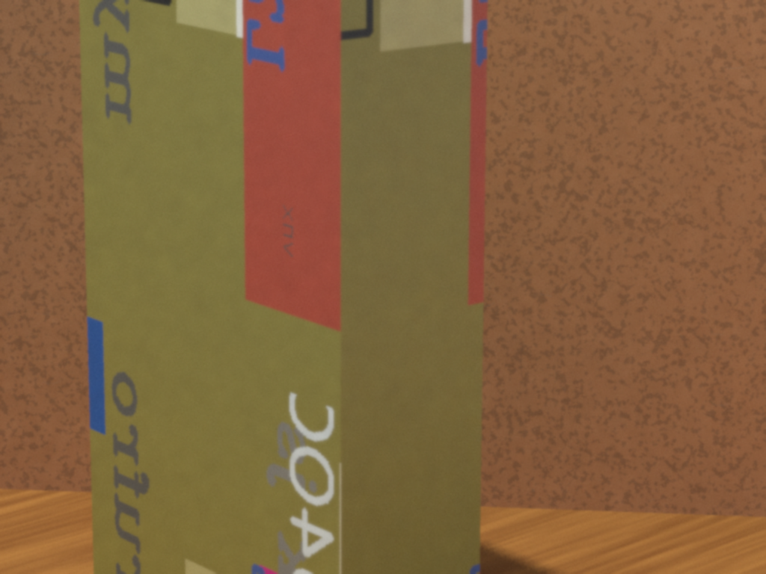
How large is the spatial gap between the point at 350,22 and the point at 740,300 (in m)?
0.165

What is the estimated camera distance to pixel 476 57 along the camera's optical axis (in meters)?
0.502

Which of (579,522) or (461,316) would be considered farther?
(579,522)

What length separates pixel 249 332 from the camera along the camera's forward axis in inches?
20.37

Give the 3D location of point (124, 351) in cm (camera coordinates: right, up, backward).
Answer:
(-5.5, -1.4, -55.5)

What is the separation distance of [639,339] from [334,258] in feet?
0.464

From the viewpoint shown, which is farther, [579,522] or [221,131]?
[579,522]

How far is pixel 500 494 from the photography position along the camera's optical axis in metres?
0.626

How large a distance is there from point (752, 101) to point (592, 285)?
2.26 inches

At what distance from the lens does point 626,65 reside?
59.7cm

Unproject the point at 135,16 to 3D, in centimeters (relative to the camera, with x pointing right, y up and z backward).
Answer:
(-5.1, 5.5, -53.2)

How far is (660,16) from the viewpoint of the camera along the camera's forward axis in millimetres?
594

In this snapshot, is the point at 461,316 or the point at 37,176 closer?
the point at 461,316

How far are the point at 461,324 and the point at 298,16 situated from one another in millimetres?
71

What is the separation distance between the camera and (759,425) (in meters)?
0.615

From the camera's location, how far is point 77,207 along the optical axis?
2.031 ft

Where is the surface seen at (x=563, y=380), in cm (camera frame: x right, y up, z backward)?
(4.3, -2.2, -61.7)

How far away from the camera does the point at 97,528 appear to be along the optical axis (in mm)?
575

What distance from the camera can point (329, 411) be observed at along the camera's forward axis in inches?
19.70

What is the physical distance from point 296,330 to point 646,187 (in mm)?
130

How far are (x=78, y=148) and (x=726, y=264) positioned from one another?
15.5 centimetres
